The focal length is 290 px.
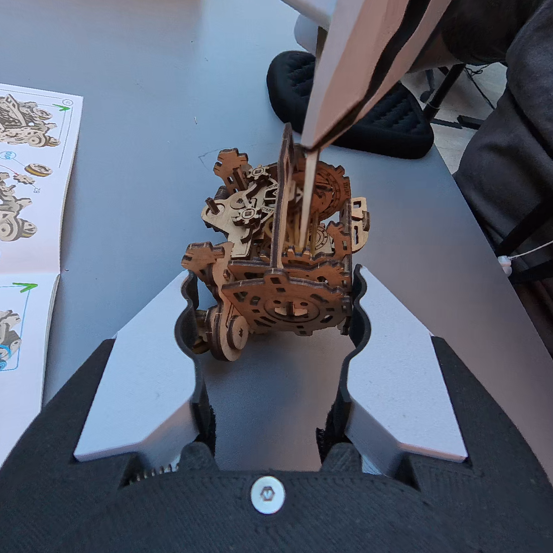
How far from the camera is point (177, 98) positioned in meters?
0.257

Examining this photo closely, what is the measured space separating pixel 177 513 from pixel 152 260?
0.485 feet

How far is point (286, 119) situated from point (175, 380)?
0.271 metres

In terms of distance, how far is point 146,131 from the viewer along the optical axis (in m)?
0.226

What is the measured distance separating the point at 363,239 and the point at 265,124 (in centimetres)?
17.8

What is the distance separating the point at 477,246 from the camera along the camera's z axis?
0.895 feet

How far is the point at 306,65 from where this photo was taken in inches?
12.43

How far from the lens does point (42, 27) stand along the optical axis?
252 mm

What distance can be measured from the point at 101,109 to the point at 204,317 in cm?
20.1

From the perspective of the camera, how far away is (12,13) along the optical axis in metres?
0.250

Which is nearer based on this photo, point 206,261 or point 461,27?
point 206,261

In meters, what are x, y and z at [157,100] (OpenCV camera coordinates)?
(-0.098, -0.143, 0.247)

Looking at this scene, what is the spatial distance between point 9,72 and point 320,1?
0.770 ft

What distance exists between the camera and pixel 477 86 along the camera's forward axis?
8.287 feet

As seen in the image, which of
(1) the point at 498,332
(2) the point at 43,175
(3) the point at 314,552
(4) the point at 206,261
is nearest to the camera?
(3) the point at 314,552

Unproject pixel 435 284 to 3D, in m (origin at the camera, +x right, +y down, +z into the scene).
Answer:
(0.128, 0.008, 0.232)

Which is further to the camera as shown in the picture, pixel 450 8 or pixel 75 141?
pixel 75 141

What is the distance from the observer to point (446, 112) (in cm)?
217.6

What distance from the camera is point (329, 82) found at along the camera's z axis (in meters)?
0.111

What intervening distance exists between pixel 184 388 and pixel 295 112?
27.1cm

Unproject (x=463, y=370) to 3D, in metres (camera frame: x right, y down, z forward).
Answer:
(0.051, 0.026, 0.077)

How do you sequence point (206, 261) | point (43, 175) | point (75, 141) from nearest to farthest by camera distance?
point (206, 261) → point (43, 175) → point (75, 141)

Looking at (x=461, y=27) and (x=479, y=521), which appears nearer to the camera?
(x=479, y=521)
